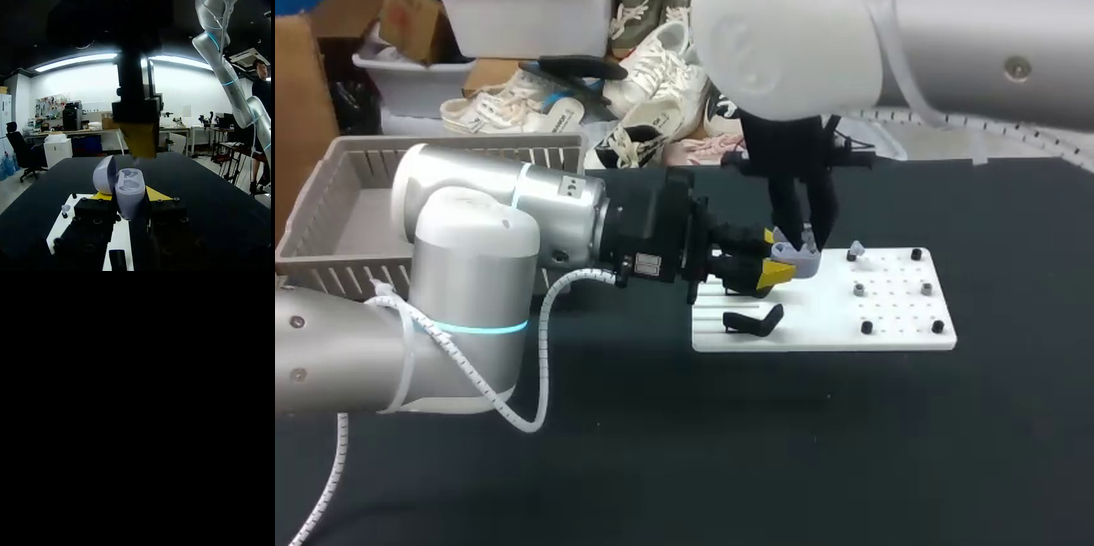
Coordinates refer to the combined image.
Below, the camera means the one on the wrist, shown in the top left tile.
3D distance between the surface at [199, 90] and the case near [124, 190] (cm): 385
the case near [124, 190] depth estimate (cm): 9
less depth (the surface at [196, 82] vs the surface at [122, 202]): surface at [122, 202]
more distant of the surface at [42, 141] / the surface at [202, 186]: surface at [42, 141]
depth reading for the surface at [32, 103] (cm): 271
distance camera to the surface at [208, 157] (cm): 276
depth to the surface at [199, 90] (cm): 316
